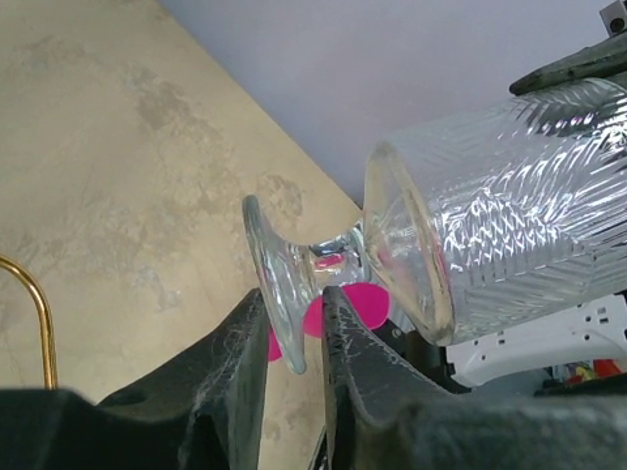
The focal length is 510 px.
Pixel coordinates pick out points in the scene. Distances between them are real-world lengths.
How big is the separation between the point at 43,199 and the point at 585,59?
1.648 feet

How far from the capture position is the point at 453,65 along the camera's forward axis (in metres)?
0.672

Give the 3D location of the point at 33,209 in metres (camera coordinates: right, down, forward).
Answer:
(-0.275, -0.025, 0.499)

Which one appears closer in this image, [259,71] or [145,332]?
[145,332]

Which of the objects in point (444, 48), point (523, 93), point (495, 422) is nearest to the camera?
point (495, 422)

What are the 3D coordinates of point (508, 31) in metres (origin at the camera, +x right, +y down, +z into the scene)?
(0.245, -0.255, 0.617)

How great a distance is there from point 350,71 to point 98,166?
14.67 inches

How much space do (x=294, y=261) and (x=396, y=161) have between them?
0.132 feet

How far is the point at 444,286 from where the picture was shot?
0.429 feet

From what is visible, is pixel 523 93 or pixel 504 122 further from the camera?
pixel 523 93

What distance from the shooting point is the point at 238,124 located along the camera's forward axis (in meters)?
0.733

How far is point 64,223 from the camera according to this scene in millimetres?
515

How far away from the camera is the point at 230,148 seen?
70.6cm

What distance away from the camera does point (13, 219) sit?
1.588 feet

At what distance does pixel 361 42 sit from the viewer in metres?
0.694

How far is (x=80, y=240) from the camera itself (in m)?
0.520

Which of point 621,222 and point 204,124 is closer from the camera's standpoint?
point 621,222

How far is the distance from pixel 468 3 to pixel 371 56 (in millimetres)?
147

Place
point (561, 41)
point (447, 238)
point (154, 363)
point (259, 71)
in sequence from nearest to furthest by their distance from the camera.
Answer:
point (447, 238) → point (154, 363) → point (561, 41) → point (259, 71)

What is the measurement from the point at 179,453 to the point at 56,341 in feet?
1.588

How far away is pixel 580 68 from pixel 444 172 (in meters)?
0.070

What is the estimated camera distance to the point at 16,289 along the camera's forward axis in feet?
1.524

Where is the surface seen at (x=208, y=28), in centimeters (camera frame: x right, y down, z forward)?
(-15.9, -31.4, 75.6)
